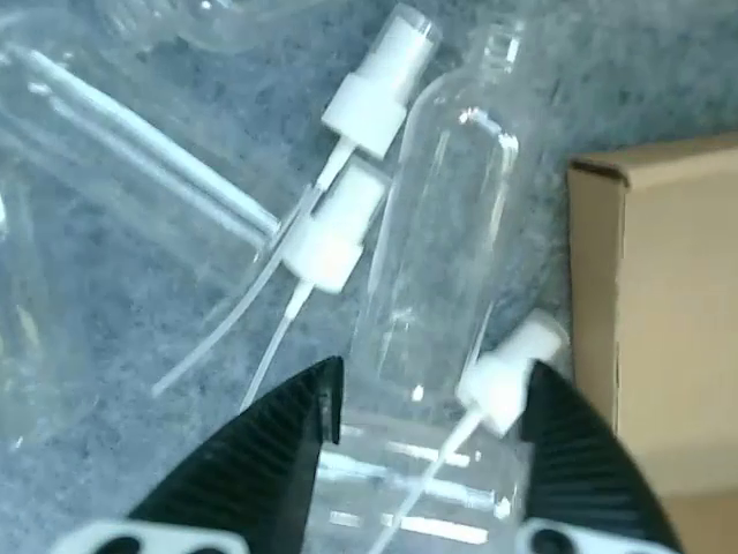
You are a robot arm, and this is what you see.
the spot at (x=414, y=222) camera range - 186 mm
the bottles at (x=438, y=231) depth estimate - 186 mm
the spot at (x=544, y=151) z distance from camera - 180 mm
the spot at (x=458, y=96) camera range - 174 mm
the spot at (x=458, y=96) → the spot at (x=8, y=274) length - 172 mm
